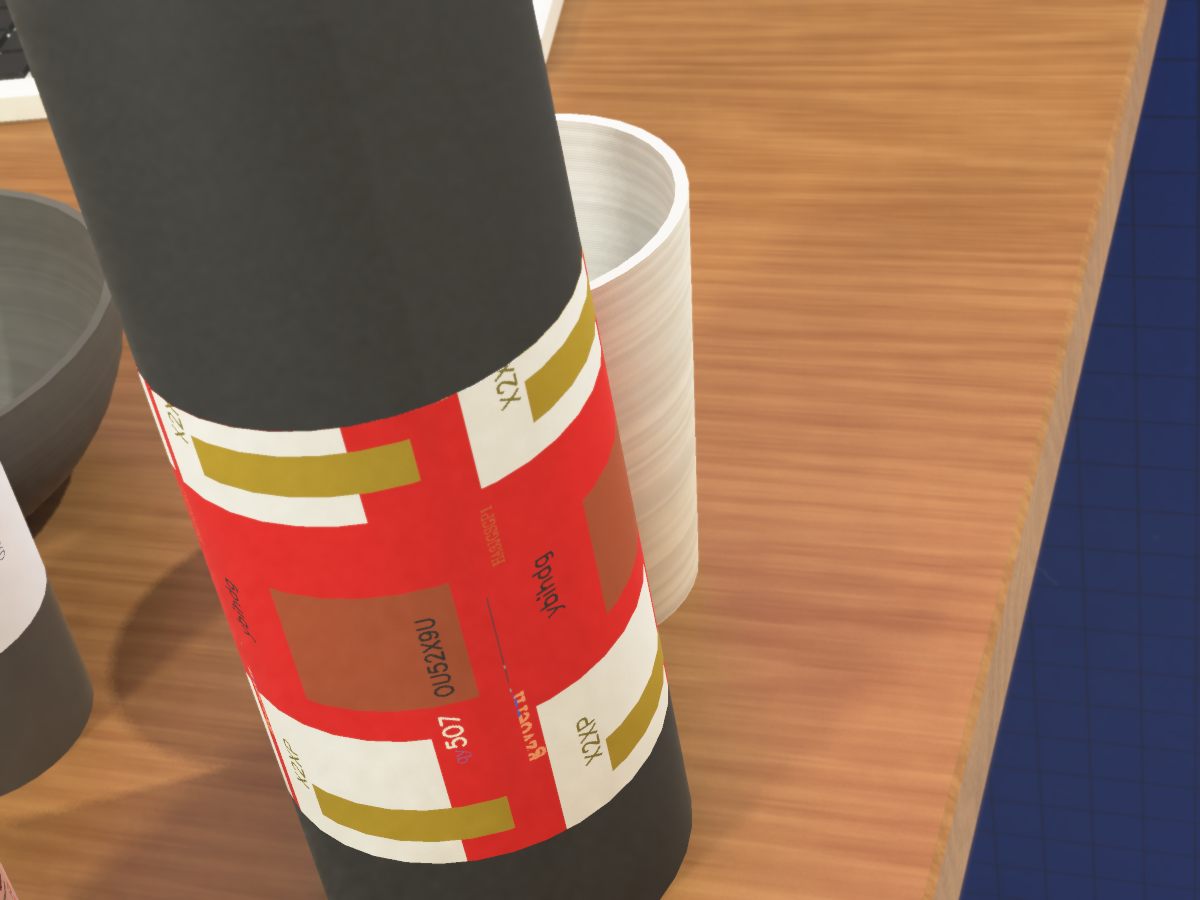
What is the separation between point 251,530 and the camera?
16.37 inches

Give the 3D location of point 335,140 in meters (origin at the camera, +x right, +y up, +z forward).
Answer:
(-0.043, 0.050, 0.359)

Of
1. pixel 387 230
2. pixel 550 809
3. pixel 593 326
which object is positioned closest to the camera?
pixel 387 230

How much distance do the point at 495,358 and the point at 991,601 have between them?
0.204 m

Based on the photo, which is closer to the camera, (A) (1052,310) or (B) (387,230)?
(B) (387,230)

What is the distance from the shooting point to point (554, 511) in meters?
0.424

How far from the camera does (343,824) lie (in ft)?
1.532

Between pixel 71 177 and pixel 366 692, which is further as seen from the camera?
pixel 366 692

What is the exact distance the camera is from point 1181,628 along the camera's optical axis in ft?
3.667

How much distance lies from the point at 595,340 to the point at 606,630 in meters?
0.061

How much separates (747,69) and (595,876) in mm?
387

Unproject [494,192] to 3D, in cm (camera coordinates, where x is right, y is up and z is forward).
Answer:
(-1.8, 4.4, 38.2)

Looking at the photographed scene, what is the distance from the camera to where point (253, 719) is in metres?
0.566

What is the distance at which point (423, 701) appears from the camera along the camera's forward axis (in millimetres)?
434

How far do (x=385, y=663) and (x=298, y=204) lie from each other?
0.103 m

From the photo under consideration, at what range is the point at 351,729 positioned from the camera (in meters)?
0.443

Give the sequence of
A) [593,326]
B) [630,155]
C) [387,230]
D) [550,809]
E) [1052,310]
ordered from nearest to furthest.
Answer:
[387,230]
[593,326]
[550,809]
[630,155]
[1052,310]

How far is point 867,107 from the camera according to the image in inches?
29.66

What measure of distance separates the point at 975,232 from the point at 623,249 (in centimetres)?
16.7

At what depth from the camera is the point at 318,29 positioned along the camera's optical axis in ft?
1.141

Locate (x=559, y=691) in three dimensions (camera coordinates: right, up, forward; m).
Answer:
(-0.008, -0.048, 0.445)

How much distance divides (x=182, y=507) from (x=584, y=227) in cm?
15.7
